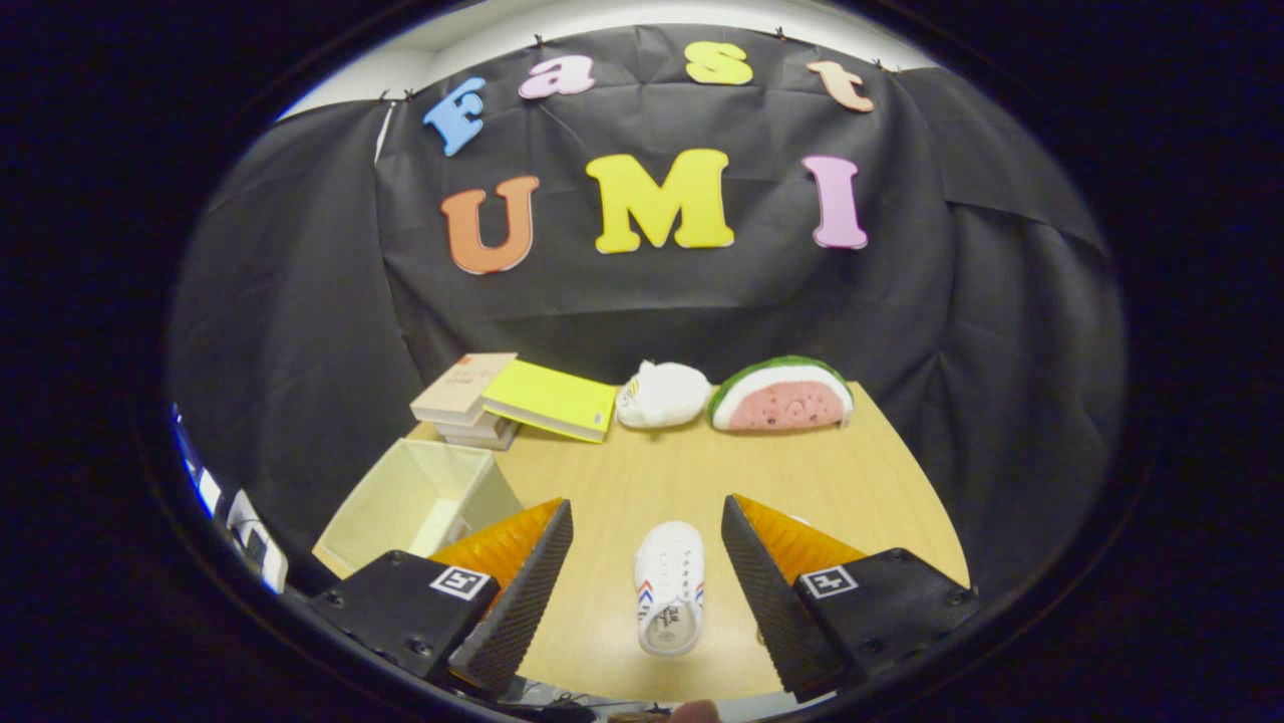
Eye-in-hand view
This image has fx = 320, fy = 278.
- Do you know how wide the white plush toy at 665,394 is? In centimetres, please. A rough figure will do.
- I'd put it at 18 cm.
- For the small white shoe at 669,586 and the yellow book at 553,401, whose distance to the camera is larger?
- The yellow book sits farther back.
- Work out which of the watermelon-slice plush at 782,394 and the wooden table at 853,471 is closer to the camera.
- I'd say the wooden table.
